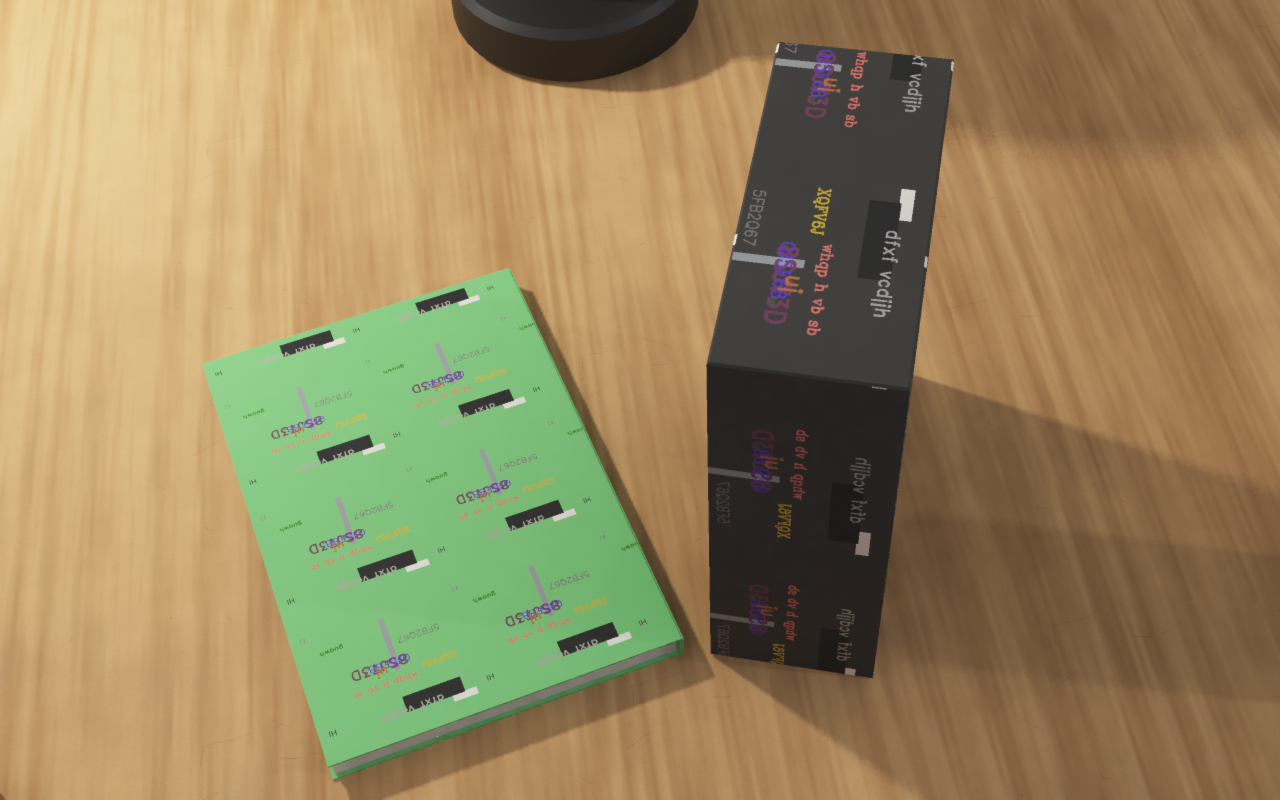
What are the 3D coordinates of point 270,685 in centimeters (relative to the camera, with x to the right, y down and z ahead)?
(-14.8, 11.4, 72.8)

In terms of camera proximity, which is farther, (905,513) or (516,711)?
(905,513)

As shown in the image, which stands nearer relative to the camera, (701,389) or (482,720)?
(482,720)

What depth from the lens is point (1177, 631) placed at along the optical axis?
727mm

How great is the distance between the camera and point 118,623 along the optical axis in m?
0.75

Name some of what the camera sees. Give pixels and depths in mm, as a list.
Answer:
- box [820, 354]: 582 mm

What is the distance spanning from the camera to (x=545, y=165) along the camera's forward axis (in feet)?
2.95

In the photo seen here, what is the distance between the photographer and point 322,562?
0.75 metres

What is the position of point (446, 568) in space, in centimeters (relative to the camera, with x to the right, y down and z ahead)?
(-7.9, 6.9, 74.4)

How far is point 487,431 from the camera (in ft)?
2.58

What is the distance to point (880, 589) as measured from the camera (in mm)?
666

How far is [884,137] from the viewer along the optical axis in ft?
2.10

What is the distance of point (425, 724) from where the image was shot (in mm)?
701

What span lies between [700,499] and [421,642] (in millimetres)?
135

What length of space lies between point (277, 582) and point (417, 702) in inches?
3.28

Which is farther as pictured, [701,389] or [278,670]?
[701,389]

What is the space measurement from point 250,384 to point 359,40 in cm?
24.2

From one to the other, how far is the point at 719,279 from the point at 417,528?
194 mm
